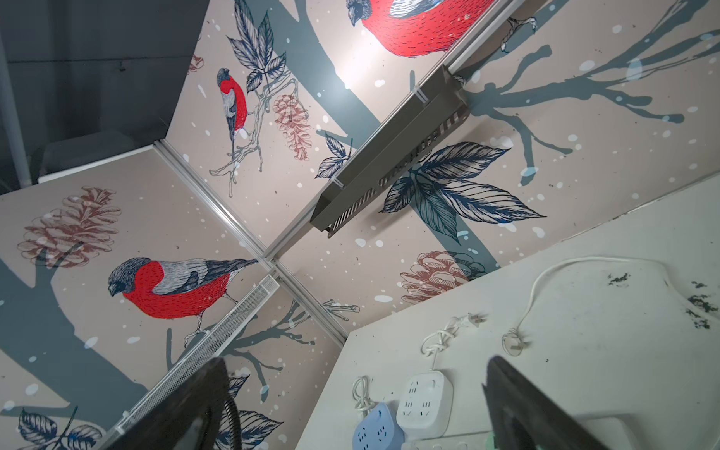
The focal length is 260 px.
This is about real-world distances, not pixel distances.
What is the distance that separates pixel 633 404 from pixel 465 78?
1.699 ft

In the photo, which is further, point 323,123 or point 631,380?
point 323,123

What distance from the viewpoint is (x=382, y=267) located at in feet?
2.683

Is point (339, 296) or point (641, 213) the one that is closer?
point (641, 213)

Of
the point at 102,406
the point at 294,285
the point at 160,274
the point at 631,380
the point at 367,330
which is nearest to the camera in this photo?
the point at 631,380

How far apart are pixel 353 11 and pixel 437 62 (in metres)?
0.209

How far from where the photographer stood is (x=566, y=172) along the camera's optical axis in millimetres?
523

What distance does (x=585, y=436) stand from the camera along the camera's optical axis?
0.063 metres

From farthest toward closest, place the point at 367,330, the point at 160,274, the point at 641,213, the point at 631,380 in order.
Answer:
the point at 367,330, the point at 160,274, the point at 641,213, the point at 631,380

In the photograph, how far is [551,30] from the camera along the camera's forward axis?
1.433 ft

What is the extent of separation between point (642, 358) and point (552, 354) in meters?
0.098

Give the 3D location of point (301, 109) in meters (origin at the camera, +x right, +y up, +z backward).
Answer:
(-0.156, 0.287, -0.682)

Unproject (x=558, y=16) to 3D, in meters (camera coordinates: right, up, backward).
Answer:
(0.325, 0.320, -0.426)

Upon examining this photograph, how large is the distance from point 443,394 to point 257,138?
75.7 centimetres

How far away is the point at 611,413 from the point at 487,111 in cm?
47.4

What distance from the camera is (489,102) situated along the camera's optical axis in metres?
0.519

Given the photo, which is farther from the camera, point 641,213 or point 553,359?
point 641,213

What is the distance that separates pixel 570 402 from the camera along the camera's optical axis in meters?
0.340

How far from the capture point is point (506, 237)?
62.7 centimetres

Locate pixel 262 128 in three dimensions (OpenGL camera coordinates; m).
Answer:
(-0.284, 0.263, -0.753)

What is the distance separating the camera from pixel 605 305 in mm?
395

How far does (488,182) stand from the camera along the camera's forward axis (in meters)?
0.590

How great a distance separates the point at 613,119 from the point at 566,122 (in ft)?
0.217
